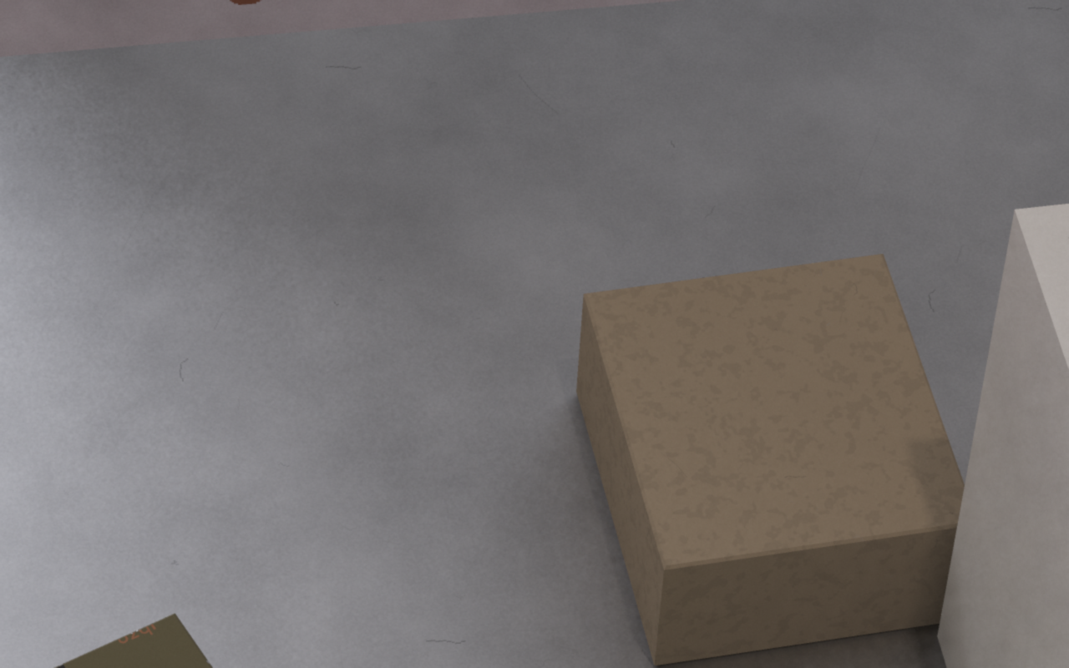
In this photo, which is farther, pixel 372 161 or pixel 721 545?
pixel 372 161

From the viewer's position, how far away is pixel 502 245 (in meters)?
1.278

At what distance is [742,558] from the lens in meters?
1.153

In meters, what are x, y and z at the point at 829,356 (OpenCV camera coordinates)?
(0.080, 0.006, 1.199)

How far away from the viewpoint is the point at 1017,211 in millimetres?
1063

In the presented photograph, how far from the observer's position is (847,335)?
1.204 metres

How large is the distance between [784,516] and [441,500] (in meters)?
0.106

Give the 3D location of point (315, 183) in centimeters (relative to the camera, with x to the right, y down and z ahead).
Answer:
(-6.4, -4.4, 129.1)

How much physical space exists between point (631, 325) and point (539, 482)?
53 mm

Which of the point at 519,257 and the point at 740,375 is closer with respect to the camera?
the point at 740,375

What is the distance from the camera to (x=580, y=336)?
122.4 cm

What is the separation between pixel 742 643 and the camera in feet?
3.877

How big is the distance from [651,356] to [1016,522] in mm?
140

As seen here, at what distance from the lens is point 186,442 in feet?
4.021

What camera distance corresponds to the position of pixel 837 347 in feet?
3.940

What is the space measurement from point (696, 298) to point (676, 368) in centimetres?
2.6

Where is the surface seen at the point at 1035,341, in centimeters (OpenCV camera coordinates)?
(11.9, 0.2, 105.8)

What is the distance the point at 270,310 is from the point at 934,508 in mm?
209

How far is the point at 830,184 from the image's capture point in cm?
129.9

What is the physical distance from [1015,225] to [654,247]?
0.231 meters
